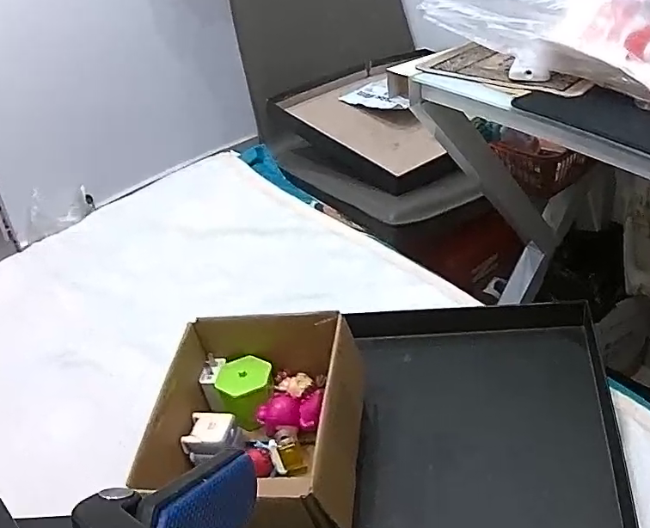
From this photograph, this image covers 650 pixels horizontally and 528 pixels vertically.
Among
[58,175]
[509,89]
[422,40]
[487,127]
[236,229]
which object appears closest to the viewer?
[509,89]

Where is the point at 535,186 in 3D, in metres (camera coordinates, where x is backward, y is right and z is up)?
(-0.862, 0.292, 0.112)

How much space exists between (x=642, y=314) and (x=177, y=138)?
58.27 inches

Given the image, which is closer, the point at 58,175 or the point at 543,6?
the point at 543,6

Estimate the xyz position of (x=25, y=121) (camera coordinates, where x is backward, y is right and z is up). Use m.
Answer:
(-1.684, -0.883, 0.409)

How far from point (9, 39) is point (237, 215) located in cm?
115.6

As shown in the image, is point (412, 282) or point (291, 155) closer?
point (412, 282)

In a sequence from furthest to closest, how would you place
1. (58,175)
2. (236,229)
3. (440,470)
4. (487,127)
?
(58,175) > (236,229) > (487,127) > (440,470)

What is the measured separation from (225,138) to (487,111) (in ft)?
5.033

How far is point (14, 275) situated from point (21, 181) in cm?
96.0

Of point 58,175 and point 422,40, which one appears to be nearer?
point 422,40

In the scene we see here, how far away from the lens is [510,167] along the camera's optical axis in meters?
0.862

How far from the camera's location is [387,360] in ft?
2.049

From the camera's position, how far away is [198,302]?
765mm

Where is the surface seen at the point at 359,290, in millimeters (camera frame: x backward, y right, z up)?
(-724, 39, -29)

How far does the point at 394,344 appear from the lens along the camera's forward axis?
640 mm

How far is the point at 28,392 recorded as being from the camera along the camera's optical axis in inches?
26.96

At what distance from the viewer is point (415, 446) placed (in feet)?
1.750

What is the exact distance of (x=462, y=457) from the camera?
51.4cm

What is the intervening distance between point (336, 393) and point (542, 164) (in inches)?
19.69

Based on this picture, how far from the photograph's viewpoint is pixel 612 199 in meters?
1.034

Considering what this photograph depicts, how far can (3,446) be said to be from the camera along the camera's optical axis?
61.8 cm

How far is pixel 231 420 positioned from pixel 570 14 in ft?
1.575
